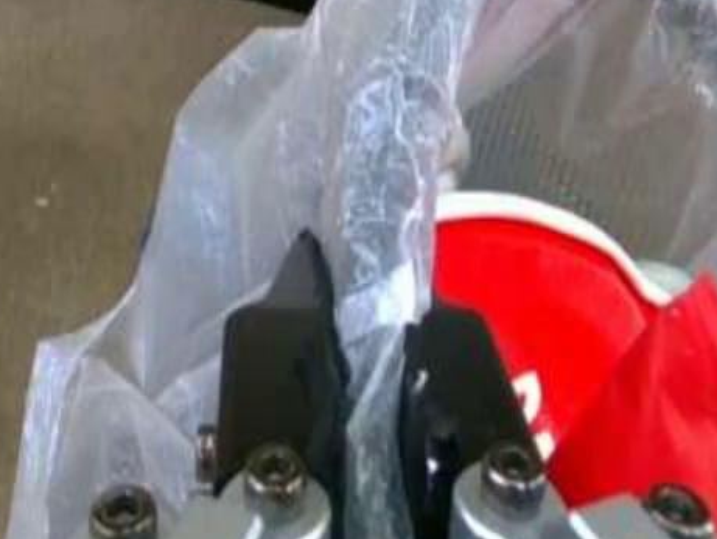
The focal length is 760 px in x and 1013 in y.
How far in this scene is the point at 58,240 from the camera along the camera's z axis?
2.101ft

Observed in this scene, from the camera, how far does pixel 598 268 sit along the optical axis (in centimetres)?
20.0

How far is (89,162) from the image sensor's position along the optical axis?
71.1 cm

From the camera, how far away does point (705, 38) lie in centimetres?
20.1

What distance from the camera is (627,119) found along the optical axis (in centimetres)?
21.6

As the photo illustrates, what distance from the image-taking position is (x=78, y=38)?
81.4 cm

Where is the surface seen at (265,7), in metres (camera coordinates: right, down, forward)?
(-0.123, -0.257, 0.995)

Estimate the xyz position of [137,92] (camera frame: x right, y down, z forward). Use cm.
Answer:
(-23.6, -14.2, 79.8)

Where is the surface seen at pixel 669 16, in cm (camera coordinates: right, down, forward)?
(7.5, -4.6, 19.7)

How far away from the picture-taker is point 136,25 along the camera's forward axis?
869 mm

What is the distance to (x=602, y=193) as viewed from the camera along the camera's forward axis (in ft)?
0.75

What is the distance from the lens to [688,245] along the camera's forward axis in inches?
9.10
